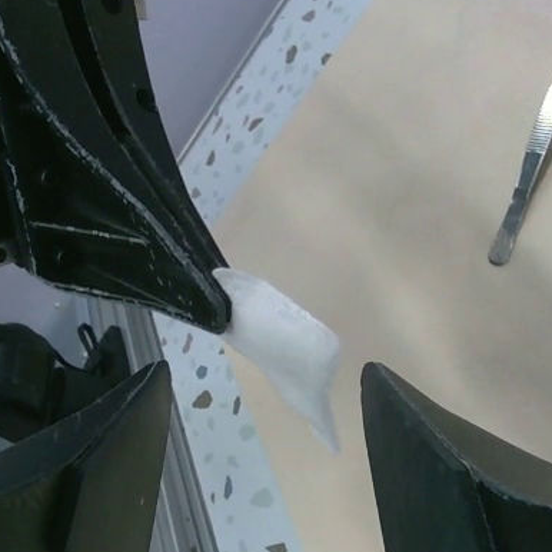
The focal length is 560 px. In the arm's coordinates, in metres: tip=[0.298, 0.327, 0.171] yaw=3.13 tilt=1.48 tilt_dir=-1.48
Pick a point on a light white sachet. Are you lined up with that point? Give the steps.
Light white sachet: pixel (279, 335)
Spot straight below the gripper: (320, 396)
Offset right in the picture ≈ -0.003 m
Offset up in the picture ≈ 0.016 m
Picture right, in the arm's axes = (cos(yaw), sin(yaw)) = (cos(3.13), sin(3.13)) = (-1.000, 0.012)
Picture up, in the arm's axes = (-sin(yaw), cos(yaw)) = (-0.012, -1.000)
Move = offset right · picture right + offset up · picture up = -0.003 · (-1.000, 0.012) + 0.016 · (-0.012, -1.000) = (0.003, -0.016) m
Goal = tip + move = (0.298, 0.327) + (0.003, -0.016) = (0.301, 0.311) m
Length of the move = √(0.003² + (-0.016)²) = 0.016 m
Lined up (within 0.02 m)? 0.016 < 0.02, so yes
